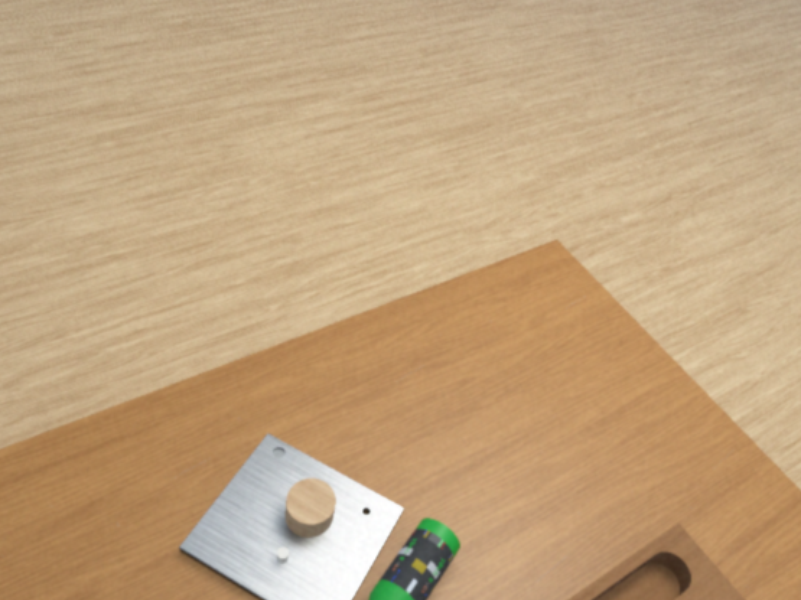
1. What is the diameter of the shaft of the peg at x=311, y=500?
0.053 m
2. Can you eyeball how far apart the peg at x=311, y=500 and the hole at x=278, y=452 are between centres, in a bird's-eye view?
0.084 m
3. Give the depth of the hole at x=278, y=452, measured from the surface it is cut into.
0.005 m
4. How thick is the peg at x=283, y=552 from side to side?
0.012 m
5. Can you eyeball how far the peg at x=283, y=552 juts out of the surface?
0.013 m
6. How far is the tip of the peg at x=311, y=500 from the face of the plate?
0.032 m
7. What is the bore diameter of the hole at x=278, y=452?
0.014 m
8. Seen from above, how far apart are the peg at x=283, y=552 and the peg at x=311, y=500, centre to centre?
0.055 m
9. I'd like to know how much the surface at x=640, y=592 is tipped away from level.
0 deg
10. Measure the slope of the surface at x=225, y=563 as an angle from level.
1 deg
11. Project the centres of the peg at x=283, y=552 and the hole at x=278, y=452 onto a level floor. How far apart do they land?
0.124 m
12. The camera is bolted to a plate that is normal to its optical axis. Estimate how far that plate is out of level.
42 deg
